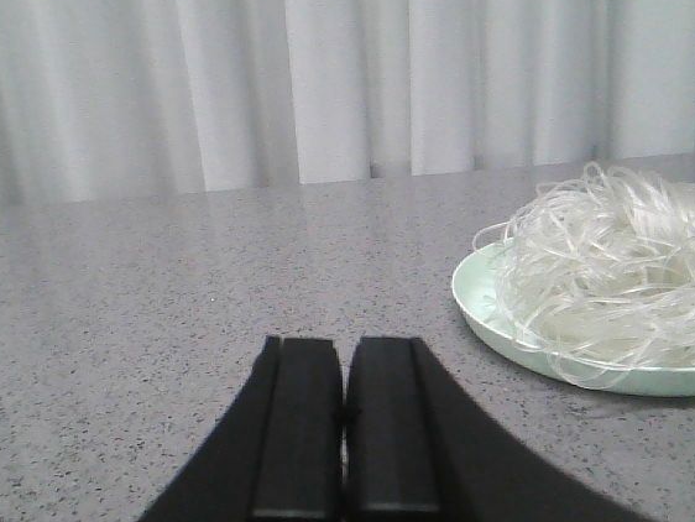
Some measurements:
Input: the depth at point (555, 471) in centimeters?
Output: 7.4 cm
Input: which one closer to camera, point (497, 43) or point (658, 333)?
Output: point (658, 333)
Input: What depth does the camera see point (62, 393) at in centimeters?
Output: 32.5 cm
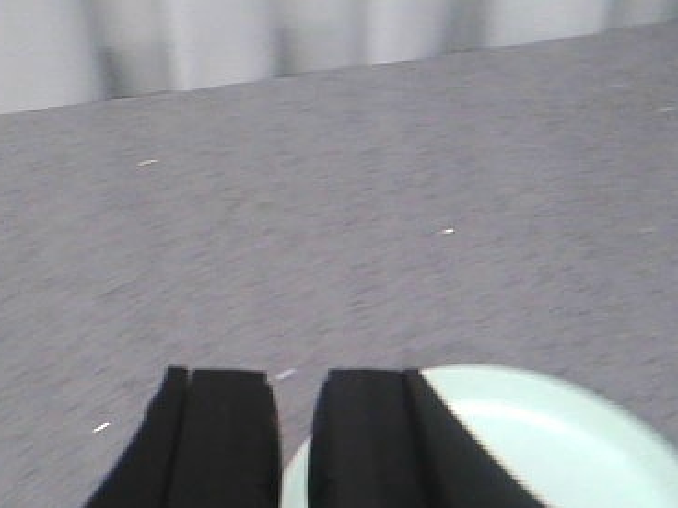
Input: the depth at point (124, 420) in centimeters?
Output: 43.7 cm
Input: which one closer to camera, point (599, 242) or point (363, 48)?
Output: point (599, 242)
Input: What depth does the camera see point (328, 293) at in centimeters?
Output: 49.3 cm
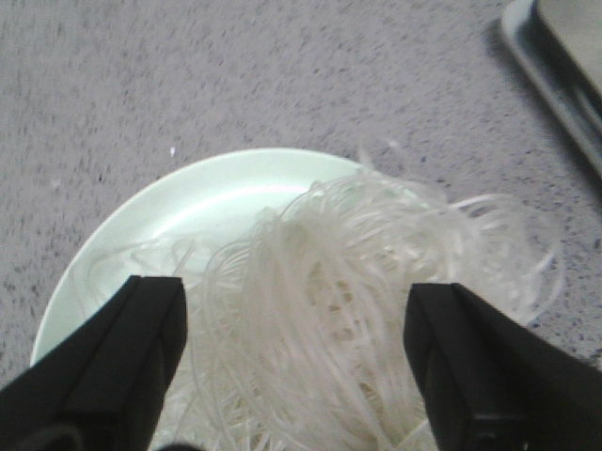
Input: the depth at point (361, 396) in centimeters?
Output: 13.4 cm
Input: which one closer to camera, point (137, 162) or point (41, 420)?
Output: point (41, 420)
Input: What depth does the camera see point (234, 378) at in centimeters?
Output: 16.2 cm
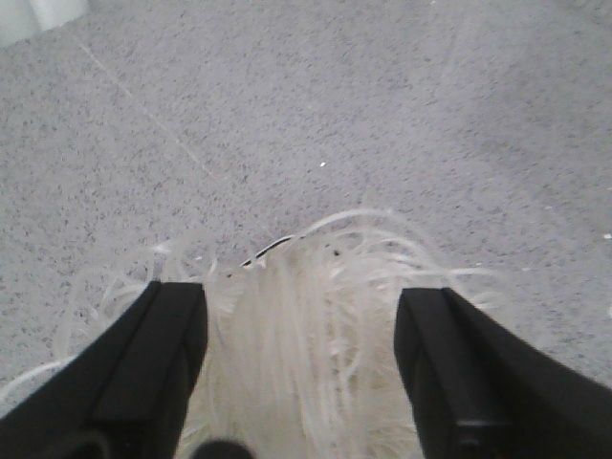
Input: the depth at point (138, 257) in centimeters?
Output: 25.7 cm
Input: which one closer to camera, point (141, 93) or point (563, 39)?
Output: point (141, 93)
Input: What depth does the camera see point (518, 311) at in centimeters?
Output: 25.6 cm
